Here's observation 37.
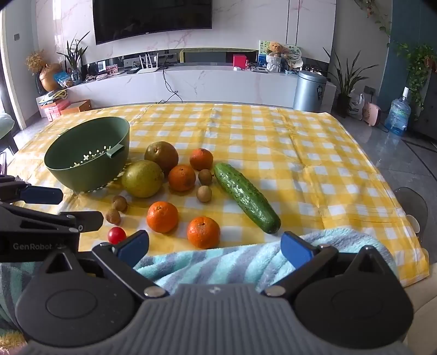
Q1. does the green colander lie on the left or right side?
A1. Left.

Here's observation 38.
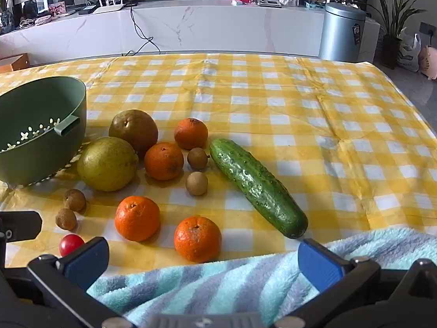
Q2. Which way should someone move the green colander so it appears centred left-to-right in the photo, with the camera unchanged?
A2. Right.

